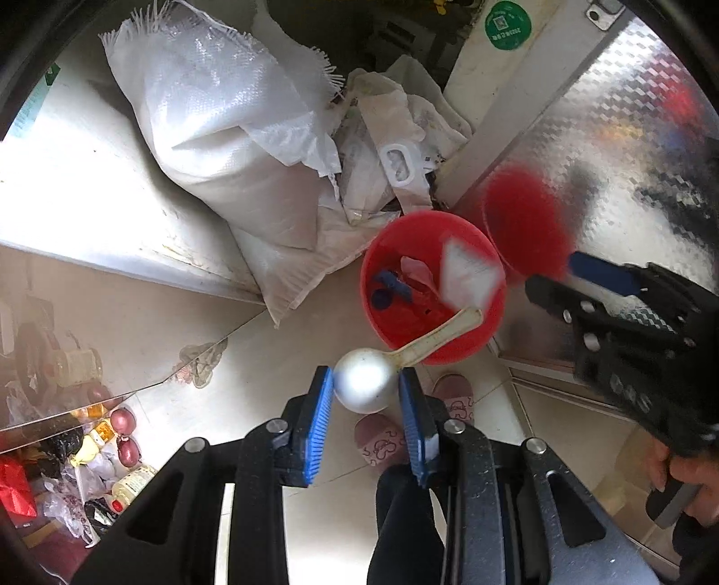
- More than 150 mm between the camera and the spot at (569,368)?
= yes
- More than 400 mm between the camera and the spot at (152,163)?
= no
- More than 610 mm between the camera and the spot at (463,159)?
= no
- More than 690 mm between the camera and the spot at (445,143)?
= no
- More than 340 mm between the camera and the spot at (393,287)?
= yes
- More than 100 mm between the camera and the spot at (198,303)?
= yes
